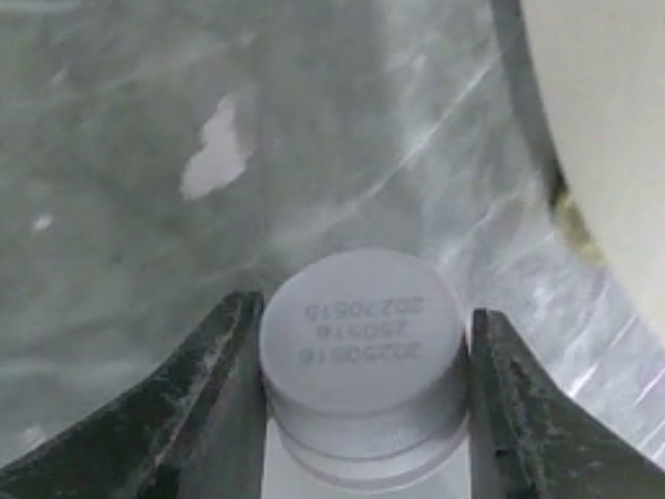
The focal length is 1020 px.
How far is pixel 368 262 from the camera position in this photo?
145mm

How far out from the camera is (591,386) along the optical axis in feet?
0.95

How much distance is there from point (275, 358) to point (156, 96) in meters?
0.04

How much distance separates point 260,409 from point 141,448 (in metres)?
0.05

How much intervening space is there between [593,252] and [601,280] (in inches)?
0.86

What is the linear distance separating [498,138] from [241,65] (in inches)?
2.84

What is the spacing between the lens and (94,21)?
0.405 feet

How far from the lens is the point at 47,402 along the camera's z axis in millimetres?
144

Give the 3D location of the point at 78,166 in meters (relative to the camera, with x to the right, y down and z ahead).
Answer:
(-0.032, -0.011, 0.131)

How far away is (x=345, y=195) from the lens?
0.17m

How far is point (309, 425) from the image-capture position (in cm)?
13.4

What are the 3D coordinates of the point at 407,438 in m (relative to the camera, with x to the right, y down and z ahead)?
(0.010, 0.025, 0.136)

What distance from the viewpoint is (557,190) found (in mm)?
224

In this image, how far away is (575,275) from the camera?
25.0cm

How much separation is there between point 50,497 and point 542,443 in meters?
0.05

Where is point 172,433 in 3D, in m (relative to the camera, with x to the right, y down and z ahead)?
(-0.015, 0.018, 0.100)

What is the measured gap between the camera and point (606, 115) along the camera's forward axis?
0.16 m
